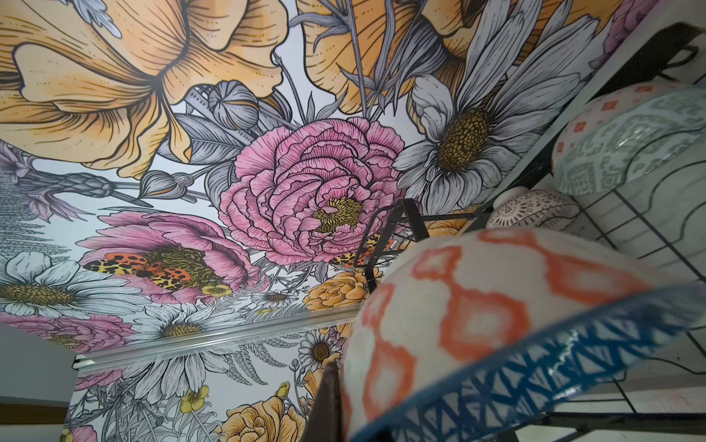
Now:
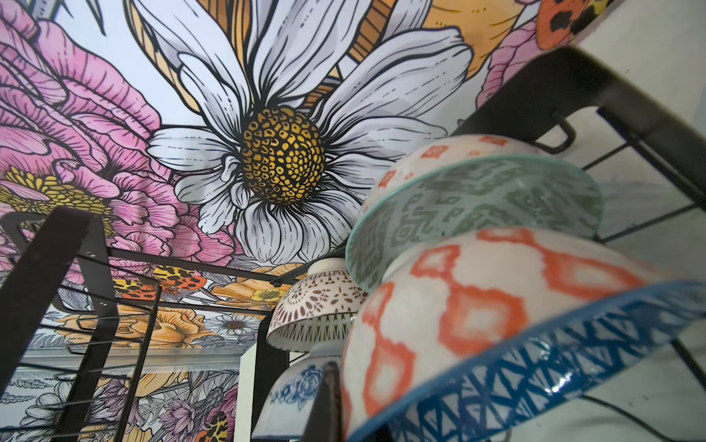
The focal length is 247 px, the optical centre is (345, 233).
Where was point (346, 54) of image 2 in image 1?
[512, 65]
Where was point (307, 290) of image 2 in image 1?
[516, 205]
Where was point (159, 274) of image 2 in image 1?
[369, 243]
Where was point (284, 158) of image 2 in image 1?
[463, 139]
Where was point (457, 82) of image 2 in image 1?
[587, 41]
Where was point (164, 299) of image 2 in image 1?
[365, 262]
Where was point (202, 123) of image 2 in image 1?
[424, 138]
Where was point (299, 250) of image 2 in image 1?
[458, 199]
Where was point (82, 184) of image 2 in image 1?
[355, 196]
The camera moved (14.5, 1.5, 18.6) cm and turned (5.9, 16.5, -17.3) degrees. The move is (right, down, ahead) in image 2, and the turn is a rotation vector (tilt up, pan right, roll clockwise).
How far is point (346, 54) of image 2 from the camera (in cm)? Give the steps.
Match in image 1: (512, 65)
Lens distortion: small, but non-square pixels can throw off triangulation
Depth by eye ≈ 16.9 cm
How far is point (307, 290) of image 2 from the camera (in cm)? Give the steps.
Match in image 1: (516, 205)
Lens distortion: small
Corrected for the turn = (516, 205) rotated by (-5.9, -16.5, 17.3) degrees = (424, 268)
Shift in x = 424 - 307 = 117 px
Pixels from centre = 424 - 345 = 79 px
Depth = (focal length × move right - pixels from centre × move ahead) / shift = (247 × 14.5 - 79 × 18.6) / 117 = (3581.5 - 1469.4) / 117 = 2112.1 / 117 = 18.1 cm
